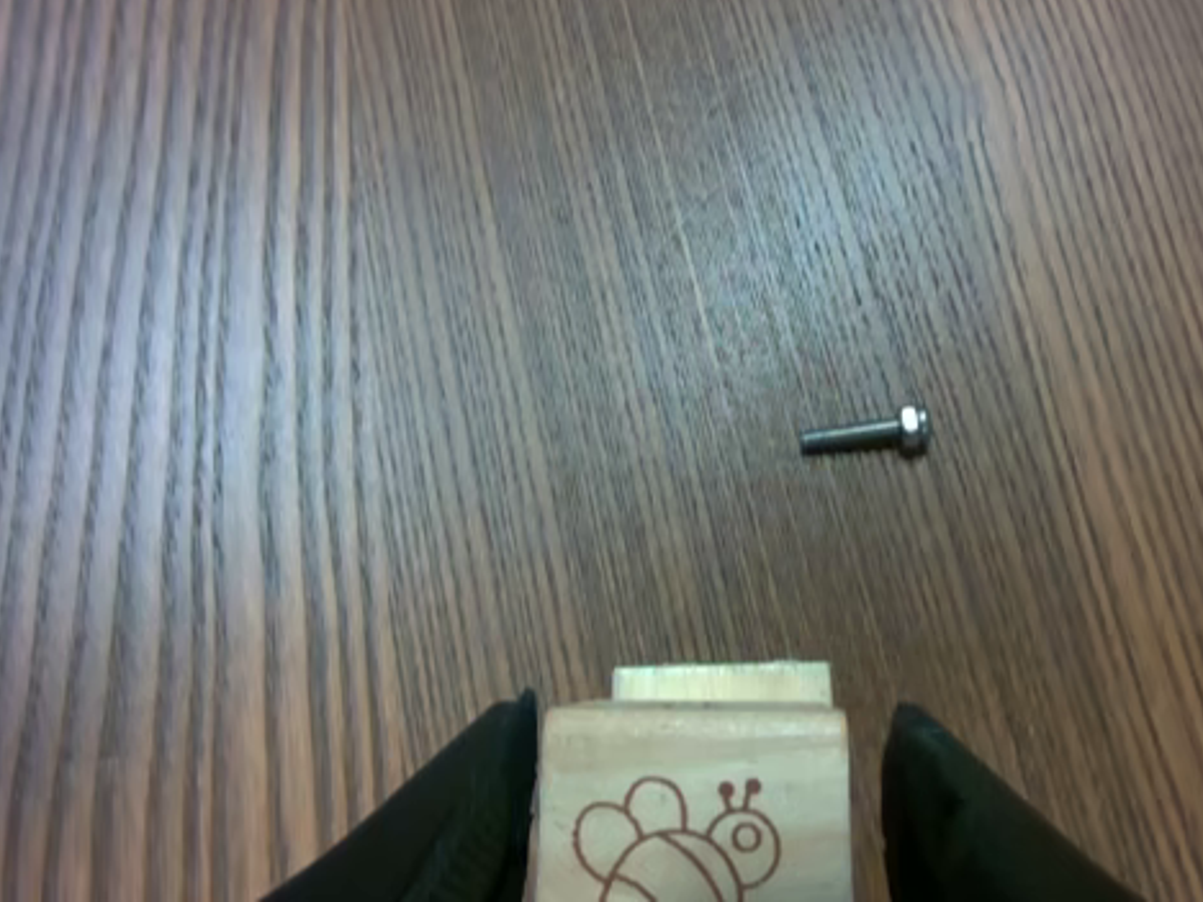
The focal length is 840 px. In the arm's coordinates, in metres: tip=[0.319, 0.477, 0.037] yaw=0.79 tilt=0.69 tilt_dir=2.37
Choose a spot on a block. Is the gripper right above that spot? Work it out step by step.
Block: at (692, 787)
Going straight down, the gripper lands at: (707, 742)
Offset right in the image ≈ -0.001 m
Offset up in the image ≈ -0.004 m
Image right, in the arm's axes = (cos(yaw), sin(yaw)) = (cos(0.79), sin(0.79)) = (0.704, 0.710)
Image up, in the arm's axes = (-sin(yaw), cos(yaw)) = (-0.710, 0.704)
Move = offset right × image right + offset up × image up = -0.001 × (0.704, 0.710) + (-0.004) × (-0.710, 0.704) = (0.002, -0.004) m
Target = tip + move = (0.319, 0.477) + (0.002, -0.004) = (0.321, 0.473) m
Length of the move = √(0.002² + (-0.004)²) = 0.004 m
Lined up (within 0.02 m)? 0.004 < 0.02, so yes
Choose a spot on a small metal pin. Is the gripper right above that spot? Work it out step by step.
Small metal pin: at (903, 435)
Going straight down, the gripper lands at: (707, 742)
Offset right in the image ≈ 0.033 m
Offset up in the image ≈ 0.047 m
Image right, in the arm's axes = (cos(yaw), sin(yaw)) = (cos(0.79), sin(0.79)) = (0.704, 0.710)
Image up, in the arm's axes = (-sin(yaw), cos(yaw)) = (-0.710, 0.704)
Move = offset right × image right + offset up × image up = 0.033 × (0.704, 0.710) + 0.047 × (-0.710, 0.704) = (-0.010, 0.057) m
Target = tip + move = (0.319, 0.477) + (-0.010, 0.057) = (0.309, 0.534) m
Length of the move = √((-0.010)² + 0.057²) = 0.058 m
Lined up (within 0.02 m)? 0.058 ≥ 0.02, so no
